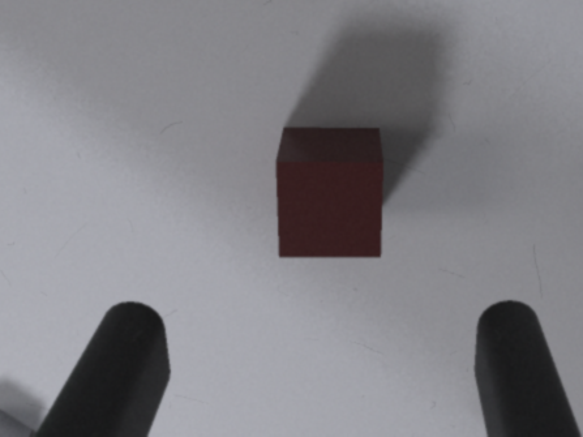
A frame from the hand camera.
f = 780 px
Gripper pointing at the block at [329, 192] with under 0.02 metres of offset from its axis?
yes
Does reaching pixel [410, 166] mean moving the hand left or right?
right
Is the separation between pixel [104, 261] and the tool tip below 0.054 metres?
no
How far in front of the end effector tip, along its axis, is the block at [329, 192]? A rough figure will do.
0.06 metres
